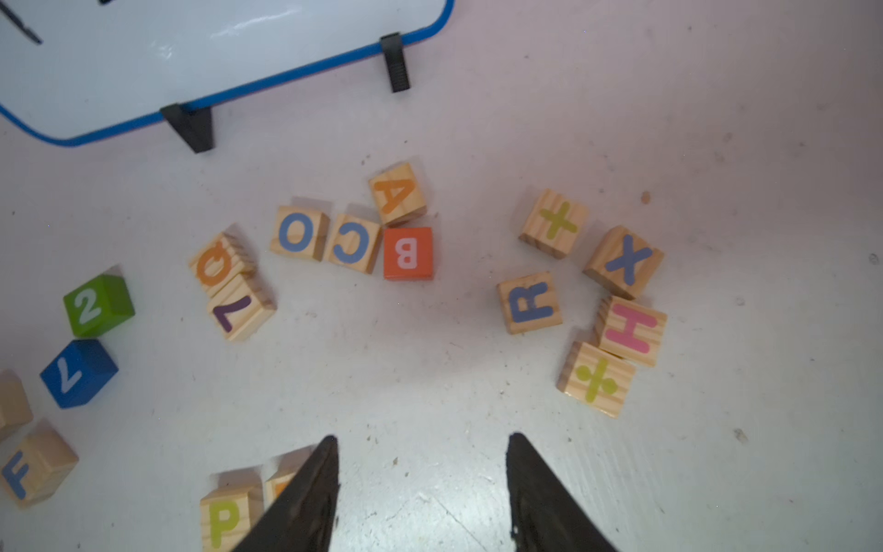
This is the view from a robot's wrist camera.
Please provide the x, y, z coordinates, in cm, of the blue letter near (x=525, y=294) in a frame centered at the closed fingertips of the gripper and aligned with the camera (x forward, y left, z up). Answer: (8.8, -5.7, 4.0)
